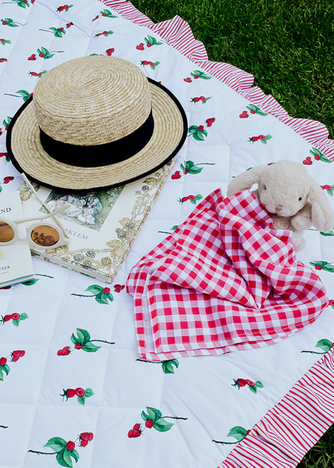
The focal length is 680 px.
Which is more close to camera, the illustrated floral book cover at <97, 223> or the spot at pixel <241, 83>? the illustrated floral book cover at <97, 223>
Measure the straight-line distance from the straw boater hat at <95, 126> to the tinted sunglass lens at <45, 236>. 203 mm
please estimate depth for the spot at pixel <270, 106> 1424 mm
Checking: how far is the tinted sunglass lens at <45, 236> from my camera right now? 1149 mm
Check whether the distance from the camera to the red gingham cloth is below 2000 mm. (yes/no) yes
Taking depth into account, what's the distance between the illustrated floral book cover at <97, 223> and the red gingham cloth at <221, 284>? 255 mm
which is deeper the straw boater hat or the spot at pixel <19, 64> the spot at pixel <19, 64>
